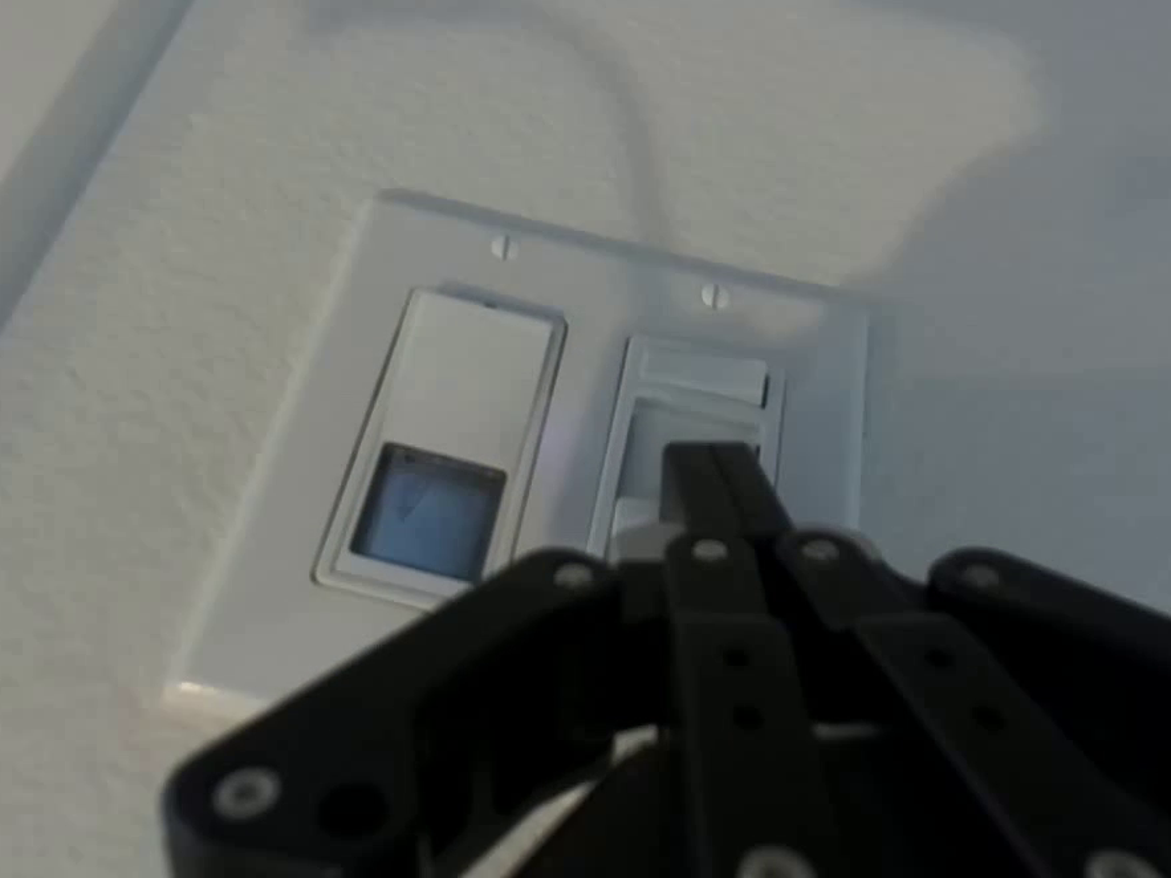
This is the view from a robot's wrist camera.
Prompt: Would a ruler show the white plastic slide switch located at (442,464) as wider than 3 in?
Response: no

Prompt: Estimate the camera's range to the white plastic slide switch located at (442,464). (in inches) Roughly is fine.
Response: 7 in

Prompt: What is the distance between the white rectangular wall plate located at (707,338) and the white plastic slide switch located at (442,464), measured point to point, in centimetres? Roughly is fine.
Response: 6 cm

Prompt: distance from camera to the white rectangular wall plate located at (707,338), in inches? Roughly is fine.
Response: 8 in

